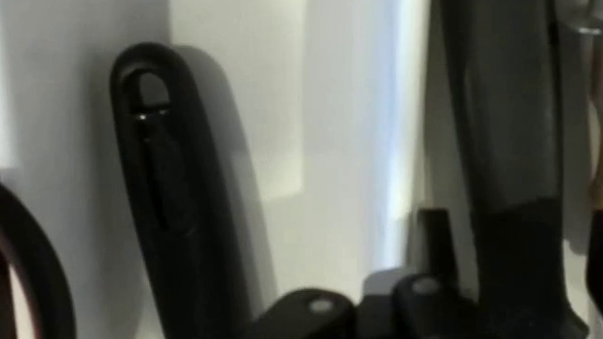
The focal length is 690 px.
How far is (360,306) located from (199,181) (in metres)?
0.082

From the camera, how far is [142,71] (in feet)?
0.625

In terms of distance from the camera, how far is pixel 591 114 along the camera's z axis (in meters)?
0.183

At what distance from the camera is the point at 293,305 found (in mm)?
119

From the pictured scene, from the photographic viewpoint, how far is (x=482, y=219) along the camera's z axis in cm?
17.6

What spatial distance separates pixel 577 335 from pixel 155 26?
0.145 metres

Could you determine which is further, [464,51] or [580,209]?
[580,209]

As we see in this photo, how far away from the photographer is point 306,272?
21.6cm

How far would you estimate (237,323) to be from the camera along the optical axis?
205 mm

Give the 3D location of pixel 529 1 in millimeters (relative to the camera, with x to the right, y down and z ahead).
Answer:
(57, -42, 166)

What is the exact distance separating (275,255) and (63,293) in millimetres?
68

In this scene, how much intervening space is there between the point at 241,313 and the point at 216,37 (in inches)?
3.16

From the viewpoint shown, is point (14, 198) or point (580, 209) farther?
point (580, 209)

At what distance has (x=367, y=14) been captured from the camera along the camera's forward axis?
0.627 ft

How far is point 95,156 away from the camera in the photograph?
0.202m

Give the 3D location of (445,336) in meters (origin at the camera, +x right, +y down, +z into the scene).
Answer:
(0.022, 0.025, 0.101)

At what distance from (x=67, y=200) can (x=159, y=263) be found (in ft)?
0.098

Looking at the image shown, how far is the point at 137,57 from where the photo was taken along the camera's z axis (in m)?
0.189

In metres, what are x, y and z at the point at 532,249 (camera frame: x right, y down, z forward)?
(0.061, 0.021, 0.175)

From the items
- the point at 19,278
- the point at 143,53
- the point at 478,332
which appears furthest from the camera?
the point at 143,53

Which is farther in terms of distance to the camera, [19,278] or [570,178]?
[570,178]

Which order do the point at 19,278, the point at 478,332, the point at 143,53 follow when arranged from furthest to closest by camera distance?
the point at 143,53
the point at 19,278
the point at 478,332
